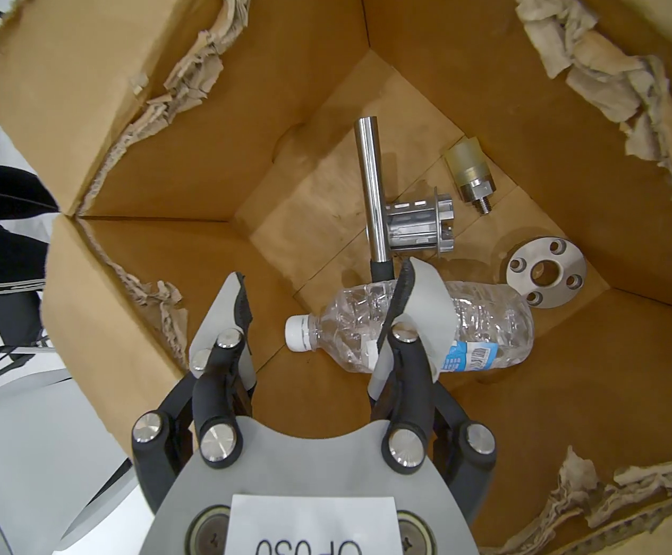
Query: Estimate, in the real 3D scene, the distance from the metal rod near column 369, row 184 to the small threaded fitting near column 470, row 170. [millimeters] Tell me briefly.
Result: Close to 86 millimeters.
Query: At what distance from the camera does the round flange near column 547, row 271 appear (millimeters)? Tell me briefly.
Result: About 209 millimeters.
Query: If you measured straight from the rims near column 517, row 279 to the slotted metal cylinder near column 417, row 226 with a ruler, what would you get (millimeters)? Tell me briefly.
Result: roughly 93 millimeters
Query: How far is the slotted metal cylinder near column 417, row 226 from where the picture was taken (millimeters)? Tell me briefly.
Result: Around 201 millimeters.
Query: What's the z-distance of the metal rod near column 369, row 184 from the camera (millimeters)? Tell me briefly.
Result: Somewhere near 191 millimeters.
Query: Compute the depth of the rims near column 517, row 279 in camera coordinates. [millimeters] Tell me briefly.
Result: Roughly 206 millimeters.
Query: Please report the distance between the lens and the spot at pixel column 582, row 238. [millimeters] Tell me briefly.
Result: About 193 millimeters.
